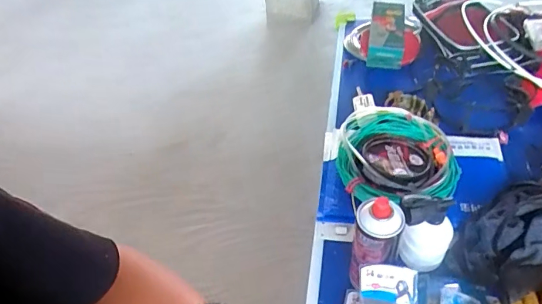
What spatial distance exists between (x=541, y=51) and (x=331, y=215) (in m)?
0.644

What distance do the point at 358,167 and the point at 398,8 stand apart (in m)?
0.516

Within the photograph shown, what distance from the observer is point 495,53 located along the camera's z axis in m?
0.965

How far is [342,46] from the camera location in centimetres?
118.7

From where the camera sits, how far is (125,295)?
31.1 cm

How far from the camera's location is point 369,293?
60.1 cm

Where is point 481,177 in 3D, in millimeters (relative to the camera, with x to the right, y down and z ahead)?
(406, 49, 828)

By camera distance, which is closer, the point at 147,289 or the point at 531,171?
the point at 147,289

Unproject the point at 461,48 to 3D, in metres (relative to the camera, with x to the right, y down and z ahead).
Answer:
(0.442, -0.241, 0.997)

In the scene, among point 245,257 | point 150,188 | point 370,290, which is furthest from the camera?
point 150,188

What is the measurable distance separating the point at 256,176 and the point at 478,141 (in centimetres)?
114.9

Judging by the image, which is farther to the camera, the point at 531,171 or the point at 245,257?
the point at 245,257

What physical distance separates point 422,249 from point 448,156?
197 mm

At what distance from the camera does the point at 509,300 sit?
603 millimetres

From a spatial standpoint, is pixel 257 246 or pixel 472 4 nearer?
pixel 472 4

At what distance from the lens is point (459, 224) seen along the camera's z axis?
2.352 feet

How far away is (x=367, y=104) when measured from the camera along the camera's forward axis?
0.898 metres

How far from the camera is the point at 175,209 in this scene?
70.49 inches

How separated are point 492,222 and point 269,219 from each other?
1.105 m

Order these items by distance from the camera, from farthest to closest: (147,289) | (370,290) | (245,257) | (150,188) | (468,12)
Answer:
1. (150,188)
2. (245,257)
3. (468,12)
4. (370,290)
5. (147,289)

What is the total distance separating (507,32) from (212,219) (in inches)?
47.53

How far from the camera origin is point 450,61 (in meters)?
0.976

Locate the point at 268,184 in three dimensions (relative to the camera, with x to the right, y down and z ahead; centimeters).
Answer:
(-0.9, 13.6, 179.4)
